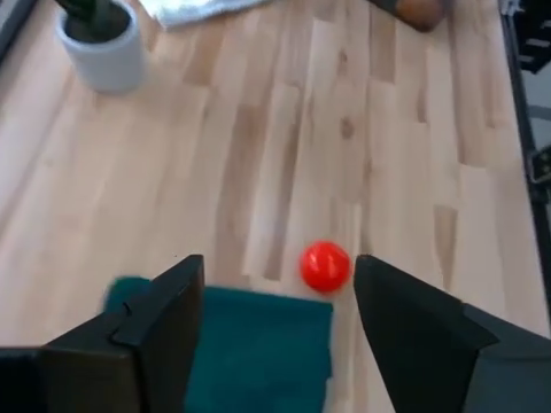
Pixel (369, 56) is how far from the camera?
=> approximately 59.0 cm
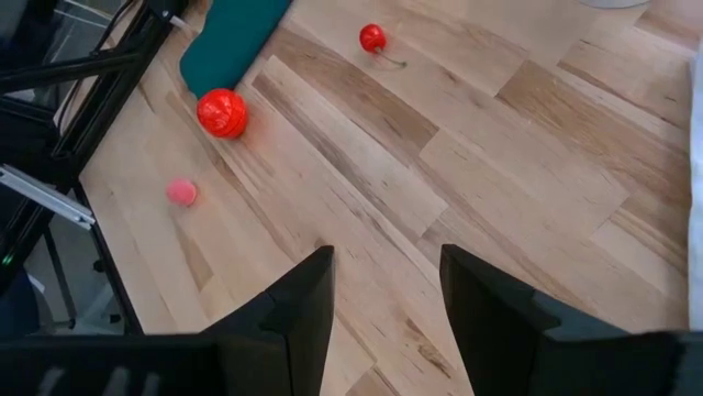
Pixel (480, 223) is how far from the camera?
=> approximately 26.4 cm
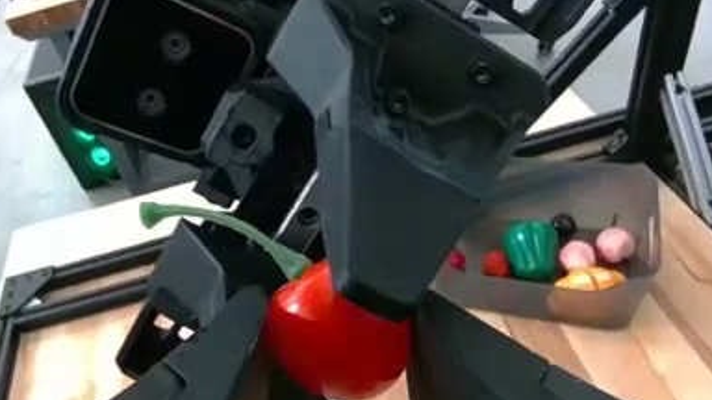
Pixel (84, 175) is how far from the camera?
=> approximately 222.1 cm
